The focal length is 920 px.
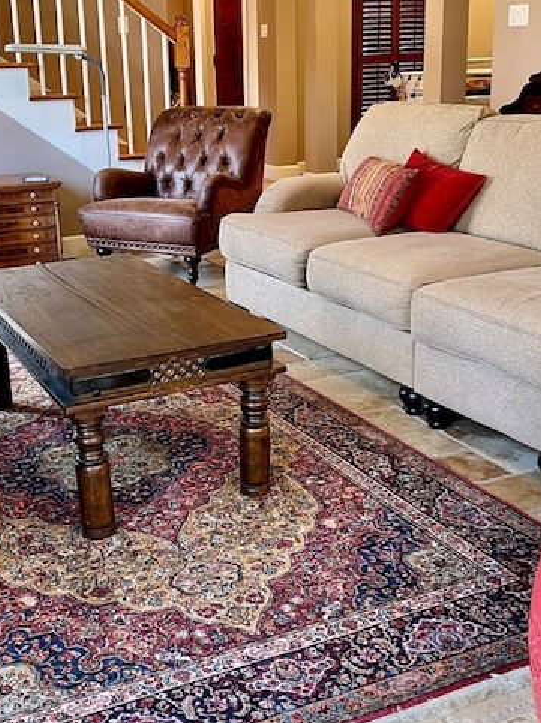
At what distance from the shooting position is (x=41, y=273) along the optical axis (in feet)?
10.6

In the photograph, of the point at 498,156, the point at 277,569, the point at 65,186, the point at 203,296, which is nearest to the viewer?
the point at 277,569

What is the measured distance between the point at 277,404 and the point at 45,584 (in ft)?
4.24

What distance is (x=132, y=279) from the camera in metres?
3.14

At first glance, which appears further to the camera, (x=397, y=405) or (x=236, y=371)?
(x=397, y=405)

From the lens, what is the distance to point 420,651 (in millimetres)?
1961

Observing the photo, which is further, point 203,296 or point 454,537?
point 203,296

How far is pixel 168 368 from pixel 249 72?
7.78 meters

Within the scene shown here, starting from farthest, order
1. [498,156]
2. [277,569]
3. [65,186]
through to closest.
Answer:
1. [65,186]
2. [498,156]
3. [277,569]

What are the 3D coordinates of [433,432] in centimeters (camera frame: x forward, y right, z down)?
(307, 54, 23)

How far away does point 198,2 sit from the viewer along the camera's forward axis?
10.7 metres

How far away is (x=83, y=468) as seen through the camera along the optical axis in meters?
2.32

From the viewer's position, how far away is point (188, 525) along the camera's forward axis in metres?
2.48

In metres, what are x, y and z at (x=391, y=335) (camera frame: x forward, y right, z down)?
(3.18, 0.42, -0.09)

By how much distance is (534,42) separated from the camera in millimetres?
5741

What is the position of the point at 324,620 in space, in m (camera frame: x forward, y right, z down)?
(2.07, 0.12, 0.57)

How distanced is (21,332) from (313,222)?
5.48ft

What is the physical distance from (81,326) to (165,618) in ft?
2.96

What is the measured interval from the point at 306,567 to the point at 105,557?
0.51 meters

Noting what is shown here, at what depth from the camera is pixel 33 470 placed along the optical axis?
2.80 meters

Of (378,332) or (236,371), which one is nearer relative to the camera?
(236,371)

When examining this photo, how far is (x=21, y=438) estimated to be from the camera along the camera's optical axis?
3025 millimetres

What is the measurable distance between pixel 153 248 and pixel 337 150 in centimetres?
418
